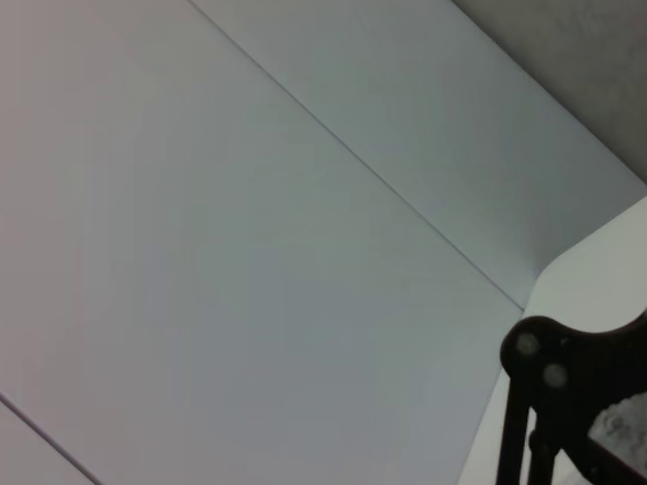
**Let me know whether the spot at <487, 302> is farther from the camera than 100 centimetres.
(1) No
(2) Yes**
(1) No

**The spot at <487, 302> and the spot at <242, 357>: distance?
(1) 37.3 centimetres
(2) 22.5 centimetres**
(2) 22.5 centimetres

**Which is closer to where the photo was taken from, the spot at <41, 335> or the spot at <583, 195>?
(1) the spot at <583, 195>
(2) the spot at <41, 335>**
(2) the spot at <41, 335>

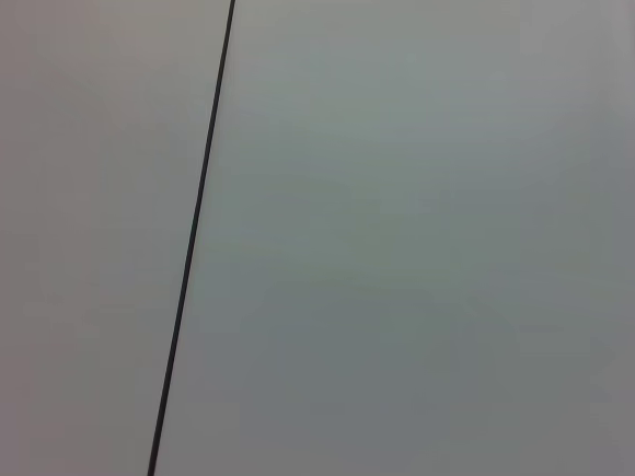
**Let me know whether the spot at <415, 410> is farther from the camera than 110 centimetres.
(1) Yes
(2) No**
(2) No

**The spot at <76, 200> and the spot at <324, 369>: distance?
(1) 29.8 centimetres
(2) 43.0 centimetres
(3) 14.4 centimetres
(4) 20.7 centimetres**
(4) 20.7 centimetres

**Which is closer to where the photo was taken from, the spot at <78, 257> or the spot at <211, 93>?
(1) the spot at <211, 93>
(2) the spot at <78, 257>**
(2) the spot at <78, 257>

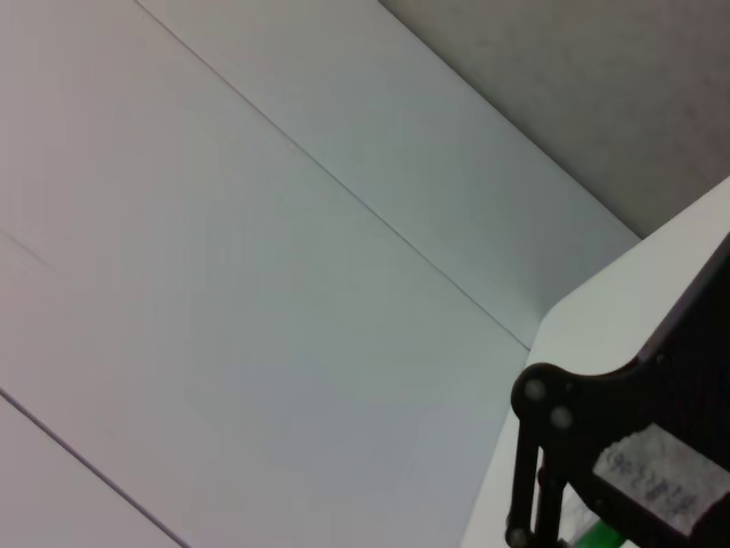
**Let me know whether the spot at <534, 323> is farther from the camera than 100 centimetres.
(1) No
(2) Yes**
(1) No

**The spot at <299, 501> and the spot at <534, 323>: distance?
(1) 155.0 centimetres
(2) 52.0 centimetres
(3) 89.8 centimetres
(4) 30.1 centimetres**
(4) 30.1 centimetres

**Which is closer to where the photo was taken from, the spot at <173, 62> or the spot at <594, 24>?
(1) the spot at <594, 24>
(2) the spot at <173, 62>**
(2) the spot at <173, 62>

